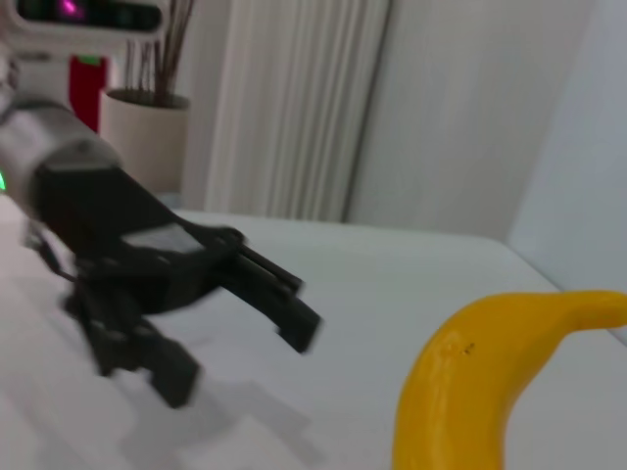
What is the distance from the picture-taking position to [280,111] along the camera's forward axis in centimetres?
178.3

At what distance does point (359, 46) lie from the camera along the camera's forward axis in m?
1.751

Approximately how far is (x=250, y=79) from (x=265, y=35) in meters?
0.129

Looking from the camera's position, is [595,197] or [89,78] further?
[89,78]

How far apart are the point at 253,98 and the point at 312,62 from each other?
7.94 inches

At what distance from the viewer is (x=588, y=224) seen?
610 mm

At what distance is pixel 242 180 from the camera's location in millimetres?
1842

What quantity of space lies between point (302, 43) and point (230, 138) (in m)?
0.347

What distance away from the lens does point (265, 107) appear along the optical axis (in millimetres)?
1769

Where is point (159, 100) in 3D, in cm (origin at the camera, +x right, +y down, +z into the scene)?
(-62.7, -53.0, 232.0)

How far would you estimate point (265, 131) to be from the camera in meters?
1.799

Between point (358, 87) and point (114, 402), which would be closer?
point (114, 402)

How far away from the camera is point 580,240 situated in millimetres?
617

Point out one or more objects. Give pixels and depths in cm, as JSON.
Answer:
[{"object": "potted plant", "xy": [147, 118], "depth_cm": 209.1}]

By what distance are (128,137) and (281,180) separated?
65.0cm

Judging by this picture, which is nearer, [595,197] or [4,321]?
[4,321]

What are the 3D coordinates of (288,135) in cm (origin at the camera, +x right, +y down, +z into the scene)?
(-9.8, -31.0, 182.0)

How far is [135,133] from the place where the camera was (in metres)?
2.124
